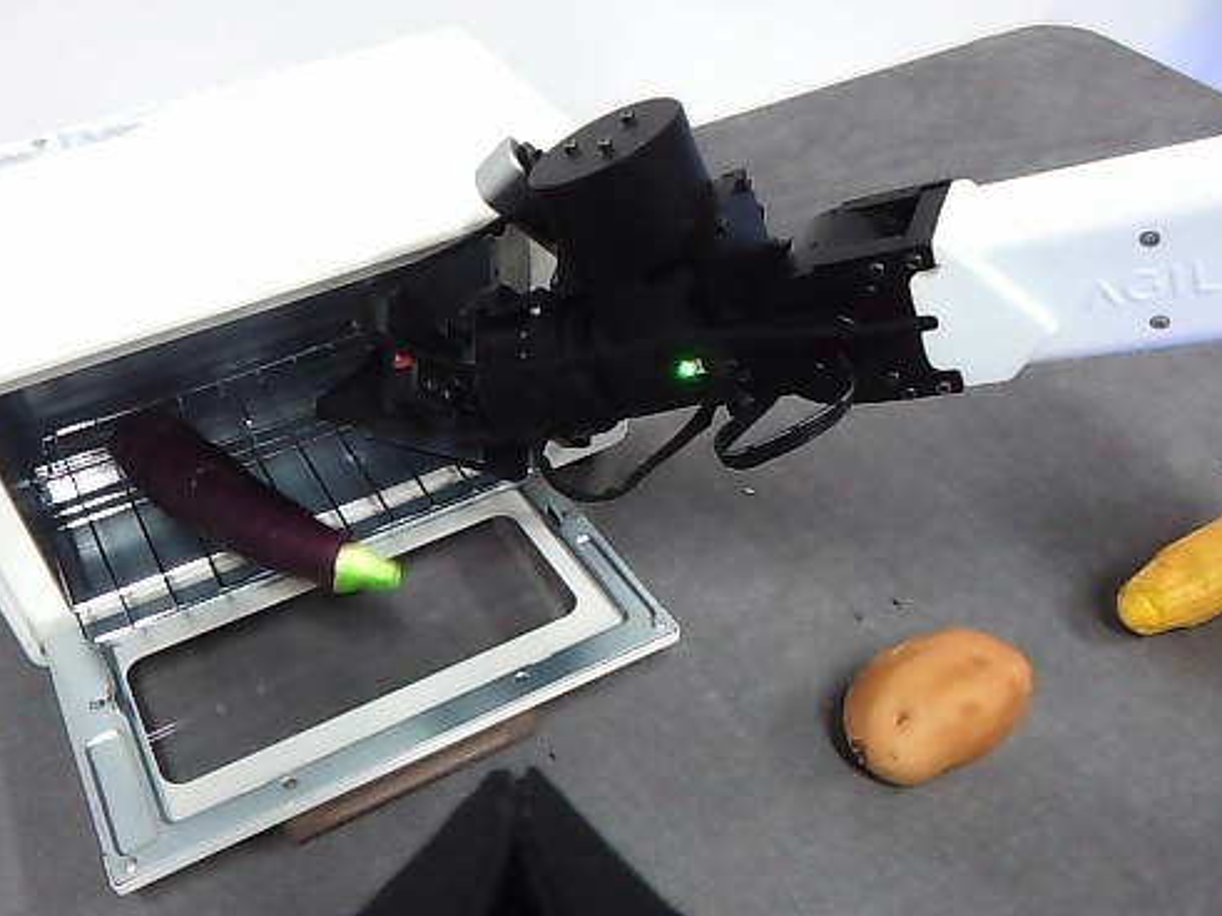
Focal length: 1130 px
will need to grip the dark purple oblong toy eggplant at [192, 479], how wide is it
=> about 1.4 inches
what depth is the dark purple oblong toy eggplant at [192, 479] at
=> about 22.7 inches
